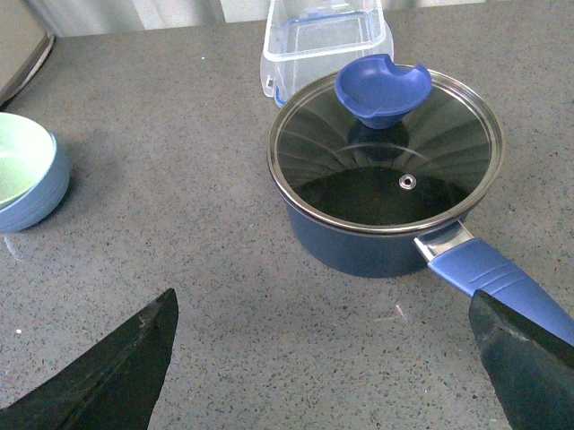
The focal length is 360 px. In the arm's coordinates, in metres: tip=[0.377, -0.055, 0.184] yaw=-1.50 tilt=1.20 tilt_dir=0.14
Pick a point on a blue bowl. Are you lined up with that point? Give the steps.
Blue bowl: at (379, 91)
Going straight down, the gripper lands at: (343, 419)
Error right in the picture ≈ 0.044 m
Error up in the picture ≈ 0.170 m
Picture right, in the arm's axes = (cos(yaw), sin(yaw)) = (cos(-1.50), sin(-1.50)) = (0.071, -0.997)
Picture up, in the arm's axes = (-sin(yaw), cos(yaw)) = (0.997, 0.071)
Move = error right × picture right + error up × picture up = 0.044 × (0.071, -0.997) + 0.170 × (0.997, 0.071) = (0.173, -0.032) m
Goal = tip + move = (0.377, -0.055) + (0.173, -0.032) = (0.550, -0.087) m
Length of the move = √(0.173² + (-0.032)²) = 0.176 m
Lined up (within 0.02 m)? 0.176 ≥ 0.02, so no
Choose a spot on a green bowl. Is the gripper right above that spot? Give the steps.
Green bowl: at (27, 148)
Going straight down, the gripper lands at: (343, 419)
Error right in the picture ≈ -0.336 m
Error up in the picture ≈ 0.269 m
Picture right, in the arm's axes = (cos(yaw), sin(yaw)) = (cos(-1.50), sin(-1.50)) = (0.071, -0.997)
Picture up, in the arm's axes = (-sin(yaw), cos(yaw)) = (0.997, 0.071)
Move = error right × picture right + error up × picture up = -0.336 × (0.071, -0.997) + 0.269 × (0.997, 0.071) = (0.244, 0.354) m
Goal = tip + move = (0.377, -0.055) + (0.244, 0.354) = (0.621, 0.299) m
Length of the move = √(0.244² + 0.354²) = 0.430 m
Lined up (within 0.02 m)? 0.430 ≥ 0.02, so no
